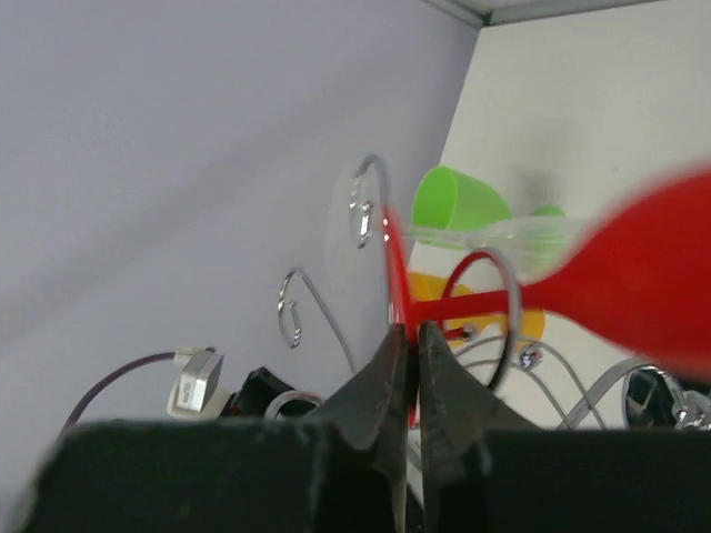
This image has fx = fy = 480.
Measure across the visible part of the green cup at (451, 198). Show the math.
Actual span: about 10.4 cm
Edge pixels: (414, 194), (508, 206)
Span in the image = sqrt((508 - 414)^2 + (206 - 194)^2) = 95 px
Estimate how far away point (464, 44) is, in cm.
78.5
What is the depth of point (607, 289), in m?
0.138
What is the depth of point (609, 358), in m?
0.487
